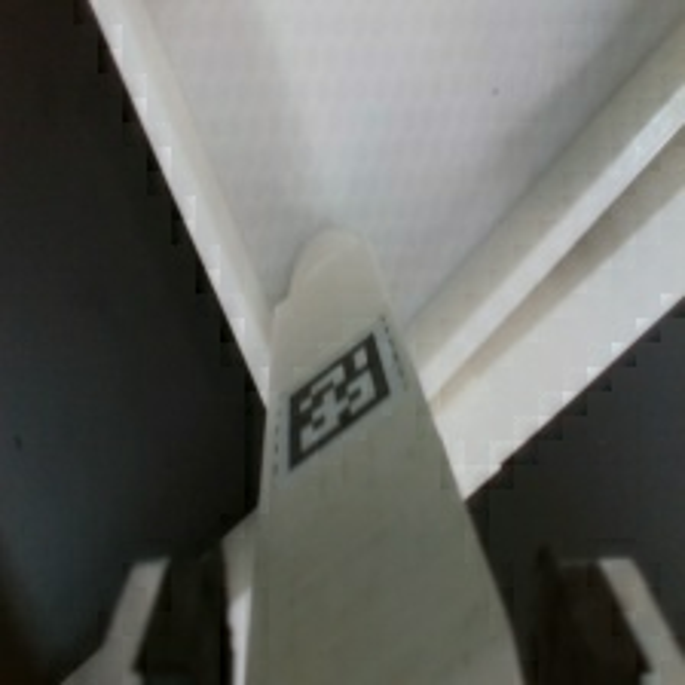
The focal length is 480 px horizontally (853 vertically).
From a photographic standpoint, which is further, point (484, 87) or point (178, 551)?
point (178, 551)

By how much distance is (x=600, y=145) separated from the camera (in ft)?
0.552

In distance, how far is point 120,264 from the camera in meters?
0.167

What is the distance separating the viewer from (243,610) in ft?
0.536

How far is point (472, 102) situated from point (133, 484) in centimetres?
14.7

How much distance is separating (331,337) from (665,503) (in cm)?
17.5

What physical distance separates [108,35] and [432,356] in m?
0.110

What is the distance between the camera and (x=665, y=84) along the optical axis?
170mm

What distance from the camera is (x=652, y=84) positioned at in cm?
17.1

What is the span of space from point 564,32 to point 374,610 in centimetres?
14.8

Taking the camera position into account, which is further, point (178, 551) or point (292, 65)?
point (178, 551)

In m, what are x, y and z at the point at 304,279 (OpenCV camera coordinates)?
(-0.014, -0.010, 0.157)

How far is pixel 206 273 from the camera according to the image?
0.562 ft

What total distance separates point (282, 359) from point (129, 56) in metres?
0.063

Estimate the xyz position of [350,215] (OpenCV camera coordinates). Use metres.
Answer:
(0.001, -0.024, 0.172)

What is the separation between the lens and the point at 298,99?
163 mm

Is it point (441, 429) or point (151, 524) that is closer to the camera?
point (441, 429)

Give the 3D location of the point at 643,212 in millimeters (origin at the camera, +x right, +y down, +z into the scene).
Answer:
(96, -23, 157)

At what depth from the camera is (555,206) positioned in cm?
16.4

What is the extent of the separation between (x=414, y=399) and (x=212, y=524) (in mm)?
123

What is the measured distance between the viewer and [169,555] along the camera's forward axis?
0.190 meters
